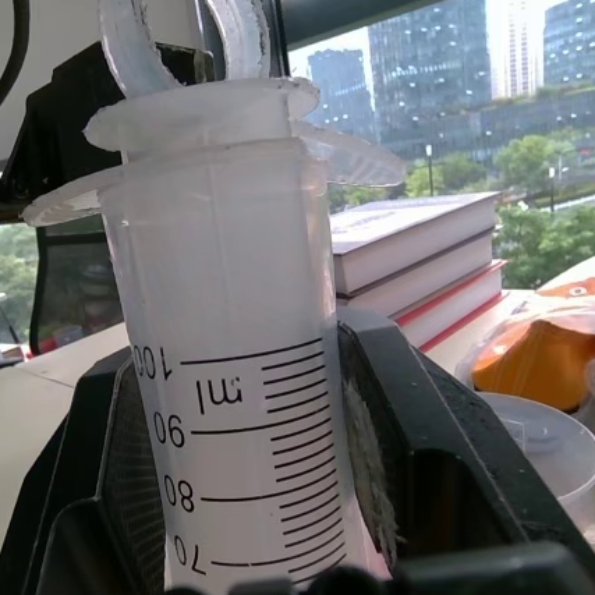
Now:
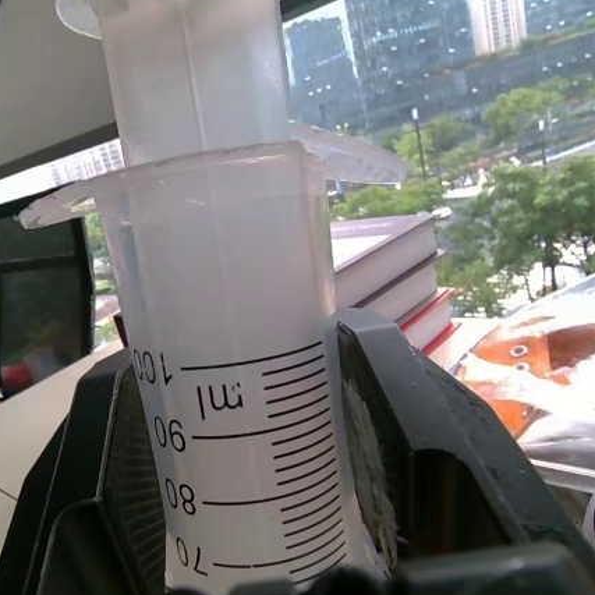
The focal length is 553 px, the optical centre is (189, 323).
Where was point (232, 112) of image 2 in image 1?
moved
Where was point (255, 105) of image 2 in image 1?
moved
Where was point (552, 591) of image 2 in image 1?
on the gripper
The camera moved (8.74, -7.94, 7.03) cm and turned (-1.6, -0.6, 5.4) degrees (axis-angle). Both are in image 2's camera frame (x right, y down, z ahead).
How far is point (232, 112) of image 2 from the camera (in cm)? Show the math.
Same point in image 1: it moved, so can't triangulate
Depth ≈ 7.8 cm
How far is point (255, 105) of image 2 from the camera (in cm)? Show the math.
Same point in image 1: it moved, so can't triangulate
Depth ≈ 7.8 cm
